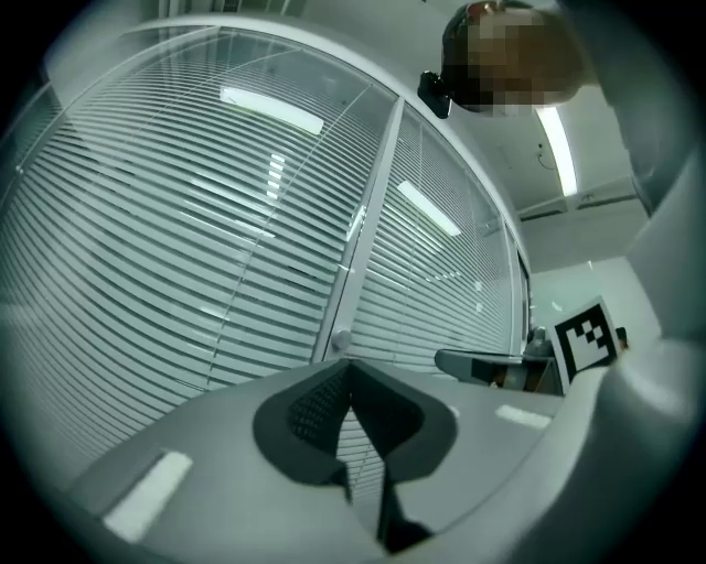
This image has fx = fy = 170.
distance from camera to pixel (392, 240)?
A. 398 millimetres
B. 782 millimetres
C. 1535 millimetres
D. 3014 millimetres
Answer: A.
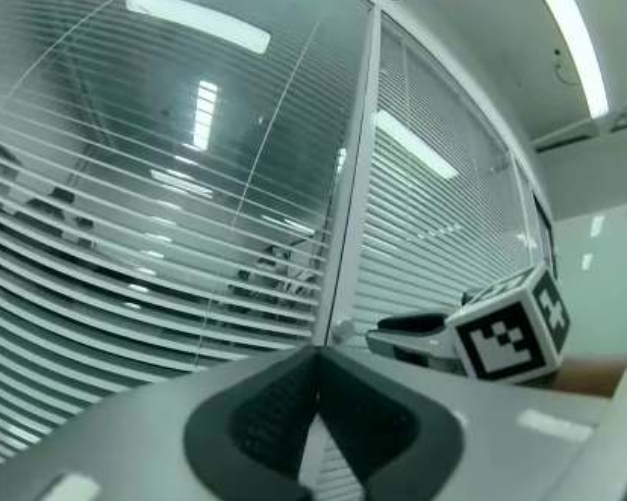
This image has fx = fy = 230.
distance from camera to pixel (370, 34)?
A. 549 millimetres
B. 996 millimetres
Answer: A.
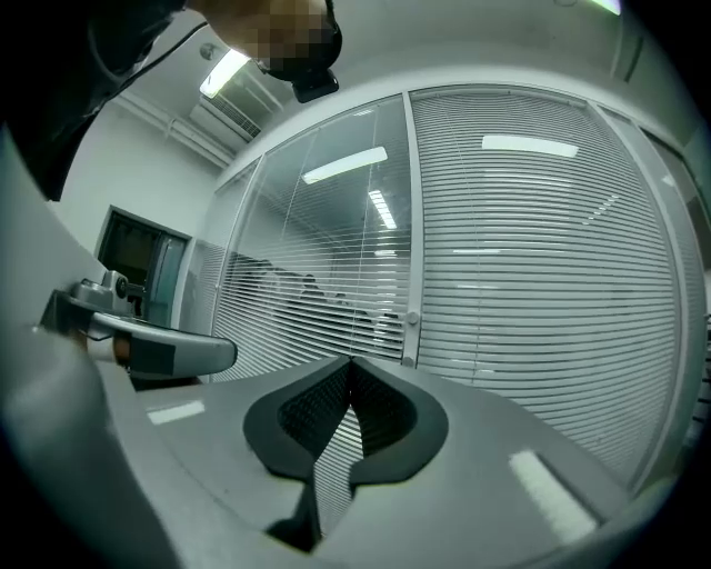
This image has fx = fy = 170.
distance from camera to pixel (334, 159)?
A. 725 millimetres
B. 192 millimetres
C. 373 millimetres
D. 99 millimetres
Answer: A.
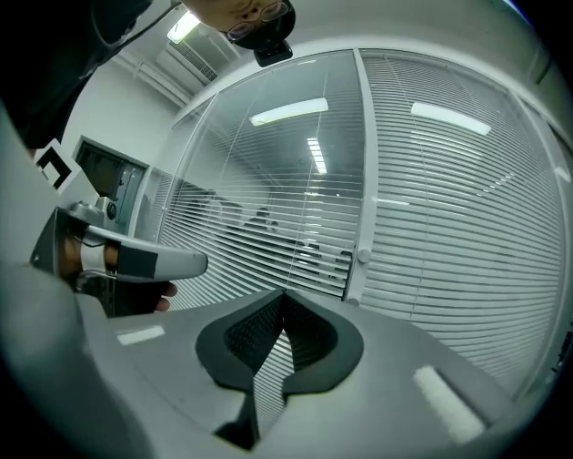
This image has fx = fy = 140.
distance from camera to pixel (196, 140)?
A. 390 millimetres
B. 89 millimetres
C. 814 millimetres
D. 187 millimetres
Answer: C.
